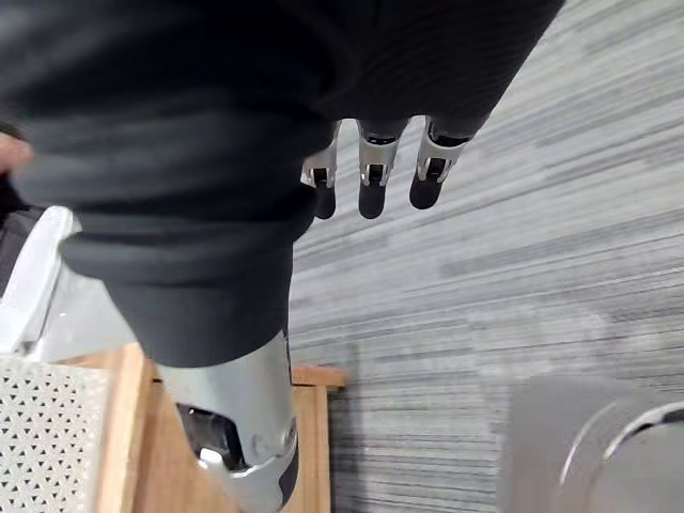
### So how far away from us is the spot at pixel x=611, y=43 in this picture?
57.9 cm from the camera.

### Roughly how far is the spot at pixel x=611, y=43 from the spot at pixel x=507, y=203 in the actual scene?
Around 35.4 cm.

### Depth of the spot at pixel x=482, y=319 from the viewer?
It's 55.3 cm away.

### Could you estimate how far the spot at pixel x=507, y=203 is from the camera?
Approximately 59.4 cm.

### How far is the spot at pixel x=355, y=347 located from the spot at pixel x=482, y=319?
25.4 cm

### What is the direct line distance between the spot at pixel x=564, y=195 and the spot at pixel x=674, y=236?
That's roughly 15.6 cm.

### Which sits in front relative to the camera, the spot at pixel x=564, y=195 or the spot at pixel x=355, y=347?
Pretty sure it's the spot at pixel x=564, y=195.

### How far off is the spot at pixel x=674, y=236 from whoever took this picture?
Estimated at 44.8 cm.

